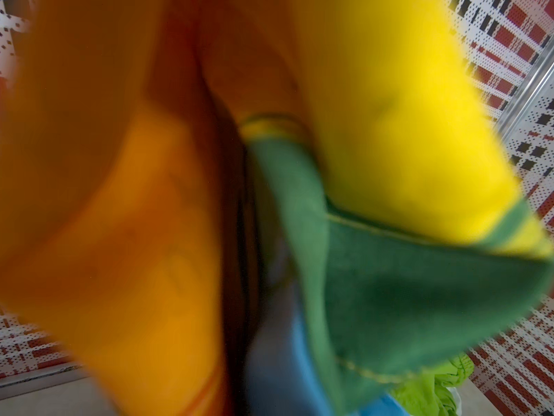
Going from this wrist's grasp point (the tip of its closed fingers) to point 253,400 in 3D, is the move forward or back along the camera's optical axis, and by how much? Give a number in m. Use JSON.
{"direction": "back", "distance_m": 0.034}

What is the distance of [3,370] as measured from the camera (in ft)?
1.363

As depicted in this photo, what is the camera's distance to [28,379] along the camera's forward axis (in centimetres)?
42.9

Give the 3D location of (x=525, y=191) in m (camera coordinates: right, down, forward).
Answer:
(0.651, -0.042, 0.658)

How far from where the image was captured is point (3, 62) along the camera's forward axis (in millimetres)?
221

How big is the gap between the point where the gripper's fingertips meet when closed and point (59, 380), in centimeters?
60.9

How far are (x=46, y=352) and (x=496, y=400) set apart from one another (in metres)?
1.140

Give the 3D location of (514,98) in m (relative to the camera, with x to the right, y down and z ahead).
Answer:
(0.614, -0.266, 0.645)

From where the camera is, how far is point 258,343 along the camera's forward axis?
62 mm

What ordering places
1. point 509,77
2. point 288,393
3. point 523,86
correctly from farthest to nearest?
point 523,86
point 509,77
point 288,393

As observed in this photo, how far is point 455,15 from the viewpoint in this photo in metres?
0.437

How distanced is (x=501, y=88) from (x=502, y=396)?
0.770 meters

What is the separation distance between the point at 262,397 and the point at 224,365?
0.041 feet

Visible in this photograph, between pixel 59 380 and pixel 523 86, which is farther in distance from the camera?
pixel 523 86

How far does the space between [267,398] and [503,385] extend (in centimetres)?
98.4

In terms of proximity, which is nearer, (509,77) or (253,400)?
(253,400)

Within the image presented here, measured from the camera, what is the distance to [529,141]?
0.649m

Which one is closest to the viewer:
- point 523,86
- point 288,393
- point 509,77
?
point 288,393

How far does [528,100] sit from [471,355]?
691 mm

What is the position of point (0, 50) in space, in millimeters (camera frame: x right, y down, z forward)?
(-281, -149, 216)

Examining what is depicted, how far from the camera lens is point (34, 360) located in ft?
1.435

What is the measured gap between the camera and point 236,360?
71 millimetres

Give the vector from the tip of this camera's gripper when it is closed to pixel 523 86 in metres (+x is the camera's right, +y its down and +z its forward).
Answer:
(0.632, -0.340, 0.539)

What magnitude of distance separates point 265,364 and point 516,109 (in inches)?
36.21

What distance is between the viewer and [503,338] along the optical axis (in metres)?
0.692

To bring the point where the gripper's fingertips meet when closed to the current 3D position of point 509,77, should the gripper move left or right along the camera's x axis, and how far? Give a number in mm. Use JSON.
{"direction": "right", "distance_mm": 559}
